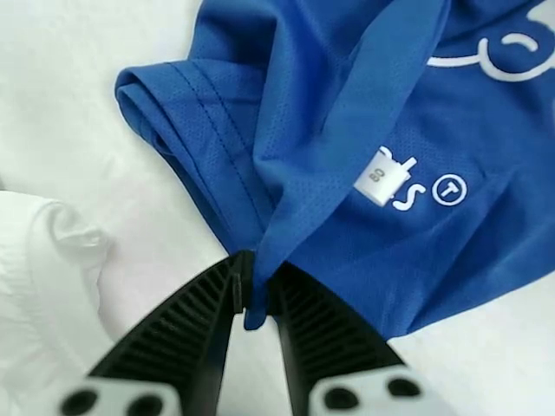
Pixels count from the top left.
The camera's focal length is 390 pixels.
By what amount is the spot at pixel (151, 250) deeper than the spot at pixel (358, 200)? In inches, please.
1.5
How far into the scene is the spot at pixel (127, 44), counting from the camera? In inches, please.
6.8
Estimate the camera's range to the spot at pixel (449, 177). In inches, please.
6.1
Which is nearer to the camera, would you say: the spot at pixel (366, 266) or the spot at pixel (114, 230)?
spot at pixel (366, 266)
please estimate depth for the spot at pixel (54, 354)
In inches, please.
6.5
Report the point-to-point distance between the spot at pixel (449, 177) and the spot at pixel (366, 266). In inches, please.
2.0
